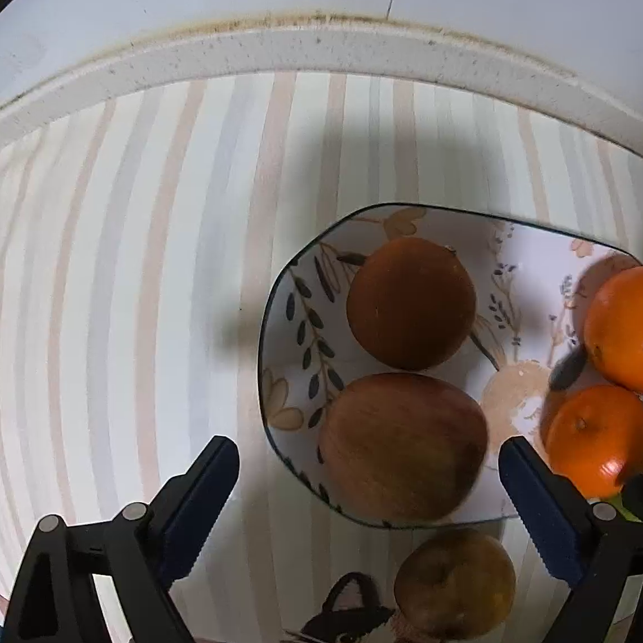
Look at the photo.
Operator: To grasp the dark brown round fruit at pixel x=413, y=302, what opening width is needed?
(1) 2 cm
(2) 5 cm
Robot: 2
Operator: Seen from the camera, which is farther off, the small orange or the reddish apple?
(1) the small orange
(2) the reddish apple
Robot: 1
Operator: Which would the camera see as farther away: the patterned plate or the dark brown round fruit at pixel x=413, y=302?
(1) the dark brown round fruit
(2) the patterned plate
Robot: 2
Operator: From the dark brown round fruit at pixel x=413, y=302, how far is the yellowish fruit at pixel x=455, y=584?
(1) 9 cm
(2) 13 cm
Robot: 2
